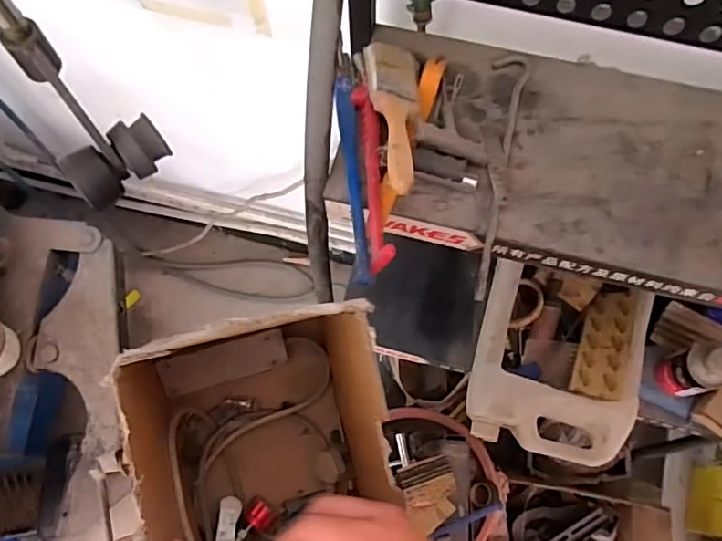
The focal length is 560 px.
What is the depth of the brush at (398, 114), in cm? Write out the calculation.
Edge pixels: (389, 44), (401, 196)
Physical span across the line of sight: about 14.8 cm
Span in the image = sqrt((401 - 389)^2 + (196 - 44)^2) = 152 px
Depth = focal length * physical span / span in the image = 560 * 14.8 / 152 = 54.5 cm
